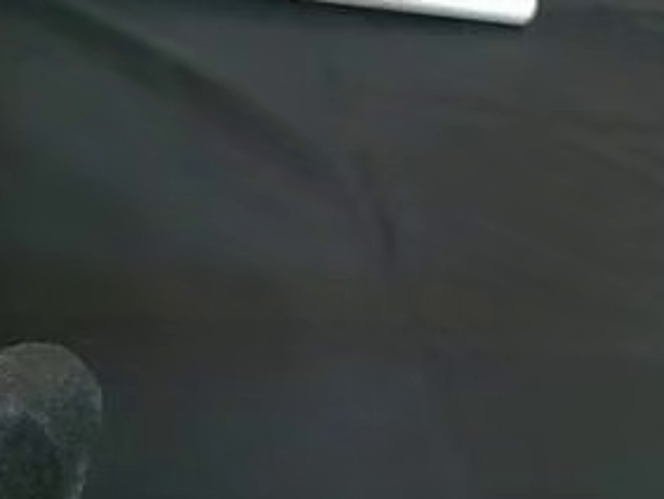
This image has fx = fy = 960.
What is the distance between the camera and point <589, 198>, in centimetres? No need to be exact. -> 48
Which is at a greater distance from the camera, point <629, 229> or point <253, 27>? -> point <253, 27>
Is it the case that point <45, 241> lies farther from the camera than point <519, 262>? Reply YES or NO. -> NO
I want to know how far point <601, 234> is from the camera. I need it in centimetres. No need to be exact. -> 46
